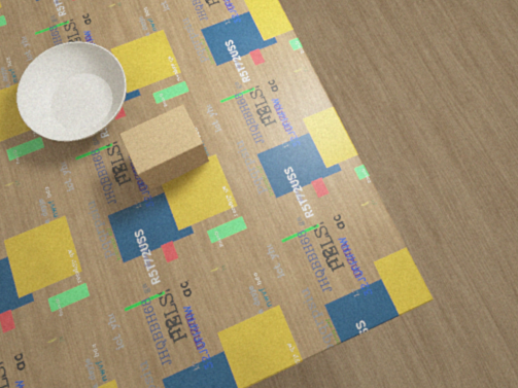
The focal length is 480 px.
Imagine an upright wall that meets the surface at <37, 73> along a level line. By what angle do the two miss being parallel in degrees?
about 32°

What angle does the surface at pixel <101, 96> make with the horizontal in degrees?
about 0°

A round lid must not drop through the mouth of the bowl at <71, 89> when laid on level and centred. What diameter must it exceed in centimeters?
about 15 cm

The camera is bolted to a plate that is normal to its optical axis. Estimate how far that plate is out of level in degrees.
about 13°

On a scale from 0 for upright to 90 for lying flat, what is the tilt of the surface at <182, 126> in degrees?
about 90°

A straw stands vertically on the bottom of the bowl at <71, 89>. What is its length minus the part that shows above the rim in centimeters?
about 4 cm

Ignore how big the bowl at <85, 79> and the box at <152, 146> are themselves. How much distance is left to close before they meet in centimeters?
about 4 cm

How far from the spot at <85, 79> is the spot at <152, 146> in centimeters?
about 19 cm

